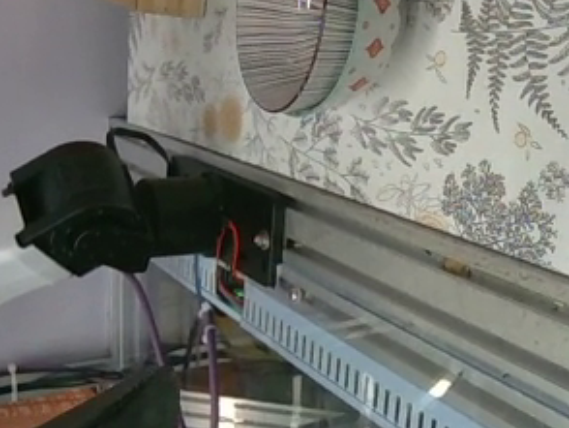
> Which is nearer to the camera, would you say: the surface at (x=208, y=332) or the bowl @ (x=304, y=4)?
The bowl @ (x=304, y=4)
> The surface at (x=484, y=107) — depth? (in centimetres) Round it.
37 centimetres
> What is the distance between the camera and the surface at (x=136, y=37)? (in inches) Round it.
32 inches
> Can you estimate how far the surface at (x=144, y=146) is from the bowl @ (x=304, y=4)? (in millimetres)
384 millimetres
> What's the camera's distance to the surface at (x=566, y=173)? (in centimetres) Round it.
33 centimetres
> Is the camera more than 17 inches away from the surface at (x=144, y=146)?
Yes
